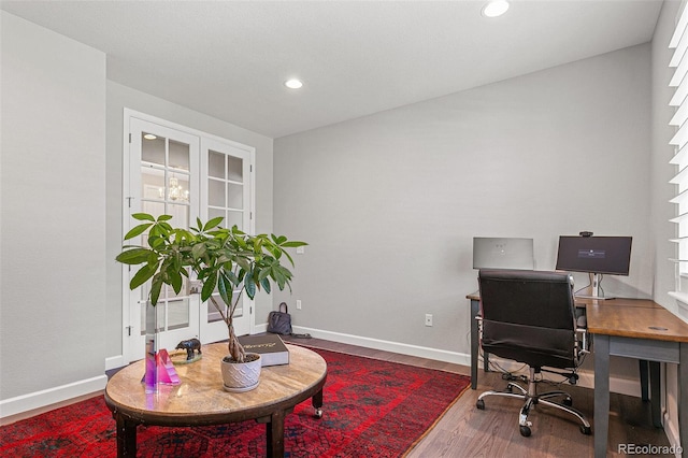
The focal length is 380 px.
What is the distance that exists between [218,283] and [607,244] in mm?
2604

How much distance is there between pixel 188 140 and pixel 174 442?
3.01 m

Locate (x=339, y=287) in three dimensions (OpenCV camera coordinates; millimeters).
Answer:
(-56, 682, 4414)

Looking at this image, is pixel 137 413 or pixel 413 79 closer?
pixel 137 413

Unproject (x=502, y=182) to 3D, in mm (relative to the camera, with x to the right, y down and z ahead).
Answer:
(1410, -416, 3373)

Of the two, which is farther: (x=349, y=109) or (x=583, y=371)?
(x=349, y=109)

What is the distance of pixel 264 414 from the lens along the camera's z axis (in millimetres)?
1549

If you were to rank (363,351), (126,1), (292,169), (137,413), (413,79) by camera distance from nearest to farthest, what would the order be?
(137,413) < (126,1) < (413,79) < (363,351) < (292,169)

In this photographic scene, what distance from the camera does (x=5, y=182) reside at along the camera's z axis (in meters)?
2.41

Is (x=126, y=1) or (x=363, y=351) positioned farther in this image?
(x=363, y=351)

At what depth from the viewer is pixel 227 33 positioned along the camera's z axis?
2639 mm

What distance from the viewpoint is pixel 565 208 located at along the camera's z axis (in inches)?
121

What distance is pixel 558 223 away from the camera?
309 cm

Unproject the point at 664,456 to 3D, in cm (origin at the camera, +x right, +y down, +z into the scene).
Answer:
(166, 118, 196)

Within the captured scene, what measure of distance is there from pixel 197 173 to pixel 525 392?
12.0 ft

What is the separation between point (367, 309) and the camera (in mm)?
4168

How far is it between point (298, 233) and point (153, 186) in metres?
1.76

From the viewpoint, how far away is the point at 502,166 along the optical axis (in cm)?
338

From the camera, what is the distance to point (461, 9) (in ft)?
7.74

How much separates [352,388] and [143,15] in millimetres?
2945

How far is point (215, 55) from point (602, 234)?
10.8 ft

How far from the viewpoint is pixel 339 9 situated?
2.37m

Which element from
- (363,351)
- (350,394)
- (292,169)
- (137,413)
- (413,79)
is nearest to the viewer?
(137,413)
